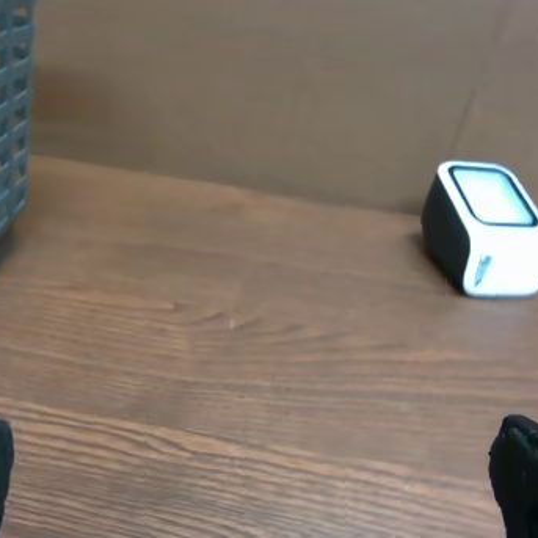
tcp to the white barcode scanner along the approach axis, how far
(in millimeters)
344 millimetres
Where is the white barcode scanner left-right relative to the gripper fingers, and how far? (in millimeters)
212 millimetres right
